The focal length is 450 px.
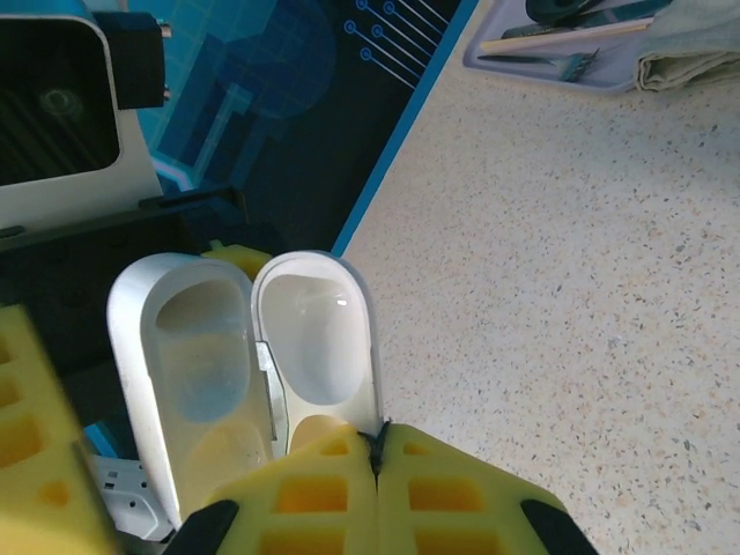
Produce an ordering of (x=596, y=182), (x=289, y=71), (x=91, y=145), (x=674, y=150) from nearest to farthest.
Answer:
(x=91, y=145) < (x=674, y=150) < (x=596, y=182) < (x=289, y=71)

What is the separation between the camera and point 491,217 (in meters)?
0.441

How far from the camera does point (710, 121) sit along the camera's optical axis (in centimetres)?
29.3

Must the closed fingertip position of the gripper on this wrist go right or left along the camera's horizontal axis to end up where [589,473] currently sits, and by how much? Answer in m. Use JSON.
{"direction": "right", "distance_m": 0.132}

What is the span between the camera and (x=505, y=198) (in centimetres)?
43.4

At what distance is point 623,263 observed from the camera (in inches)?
12.14

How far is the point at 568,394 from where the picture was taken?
1.006ft

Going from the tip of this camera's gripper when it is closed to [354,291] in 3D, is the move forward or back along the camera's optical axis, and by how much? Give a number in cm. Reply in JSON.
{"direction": "back", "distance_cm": 1.9}

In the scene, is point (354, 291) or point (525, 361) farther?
point (525, 361)

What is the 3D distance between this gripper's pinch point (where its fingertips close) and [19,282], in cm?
10.2

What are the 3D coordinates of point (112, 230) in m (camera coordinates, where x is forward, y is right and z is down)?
(0.130, -0.075, -0.015)

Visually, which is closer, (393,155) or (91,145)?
(91,145)

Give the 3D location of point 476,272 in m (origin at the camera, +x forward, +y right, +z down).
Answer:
(0.430, 0.100, -0.009)

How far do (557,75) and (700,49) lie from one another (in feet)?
0.517

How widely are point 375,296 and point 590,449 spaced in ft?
1.088

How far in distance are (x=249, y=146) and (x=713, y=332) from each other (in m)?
0.612

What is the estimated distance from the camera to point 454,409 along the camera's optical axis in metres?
0.388

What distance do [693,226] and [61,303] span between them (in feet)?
1.073

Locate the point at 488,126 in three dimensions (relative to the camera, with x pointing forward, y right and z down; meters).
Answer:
(0.502, 0.130, -0.173)

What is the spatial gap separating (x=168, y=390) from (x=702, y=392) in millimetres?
273

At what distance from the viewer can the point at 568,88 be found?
0.413 metres

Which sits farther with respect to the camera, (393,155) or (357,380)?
(393,155)

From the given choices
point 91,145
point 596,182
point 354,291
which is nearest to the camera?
point 354,291

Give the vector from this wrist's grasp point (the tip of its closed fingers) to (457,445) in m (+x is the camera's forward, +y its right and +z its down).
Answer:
(0.277, 0.069, 0.100)

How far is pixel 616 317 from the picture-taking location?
298mm

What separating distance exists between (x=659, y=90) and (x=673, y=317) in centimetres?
18.1

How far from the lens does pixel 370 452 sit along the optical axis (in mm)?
76
